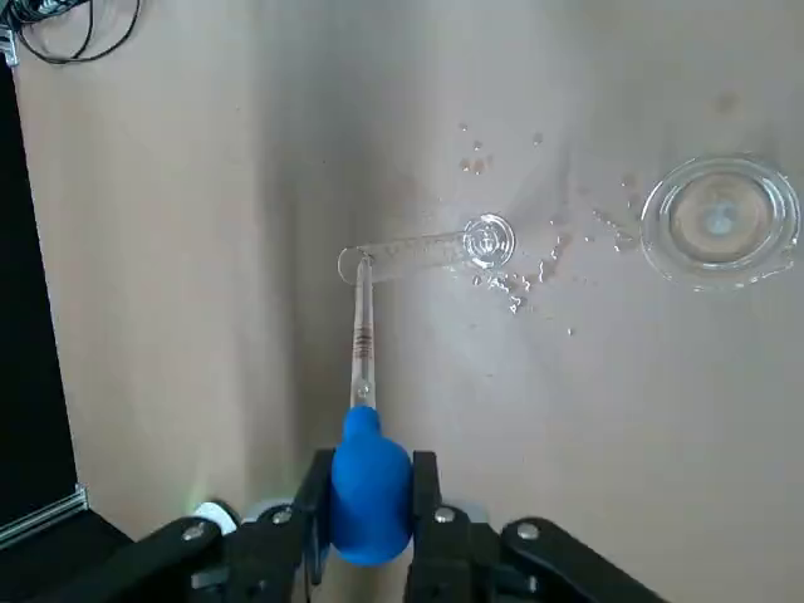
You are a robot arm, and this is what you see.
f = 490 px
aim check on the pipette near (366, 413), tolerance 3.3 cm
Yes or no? yes
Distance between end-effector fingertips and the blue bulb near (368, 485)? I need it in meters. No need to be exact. Close to 0.03 m.
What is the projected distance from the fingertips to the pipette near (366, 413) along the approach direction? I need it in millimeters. I'd say 9 mm.
